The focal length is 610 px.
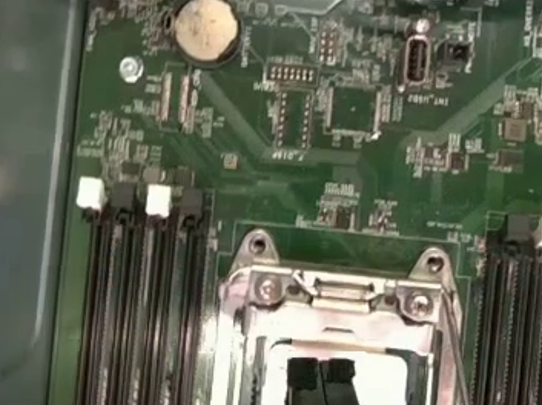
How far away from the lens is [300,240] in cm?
19.5

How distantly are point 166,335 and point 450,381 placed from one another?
0.294 feet

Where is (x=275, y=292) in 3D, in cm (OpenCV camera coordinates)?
(0.2, 2.7, 19.0)

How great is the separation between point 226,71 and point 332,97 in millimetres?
35

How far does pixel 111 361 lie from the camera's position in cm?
19.8

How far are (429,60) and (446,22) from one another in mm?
23

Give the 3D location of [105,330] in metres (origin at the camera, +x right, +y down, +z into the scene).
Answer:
(-0.052, 0.040, 0.198)

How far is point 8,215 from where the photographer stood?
16.6 centimetres

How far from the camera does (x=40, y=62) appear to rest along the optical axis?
174mm

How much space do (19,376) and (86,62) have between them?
0.098 m

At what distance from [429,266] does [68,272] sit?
11.4 cm

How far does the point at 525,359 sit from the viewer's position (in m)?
0.190

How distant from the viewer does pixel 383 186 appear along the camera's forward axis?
0.192 m

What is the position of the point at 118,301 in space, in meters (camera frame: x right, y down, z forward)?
(-0.048, 0.031, 0.196)

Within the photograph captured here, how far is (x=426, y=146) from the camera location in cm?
19.1

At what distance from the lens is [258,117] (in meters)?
0.193

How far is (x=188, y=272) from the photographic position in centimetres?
19.5

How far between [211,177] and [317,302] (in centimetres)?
5.1
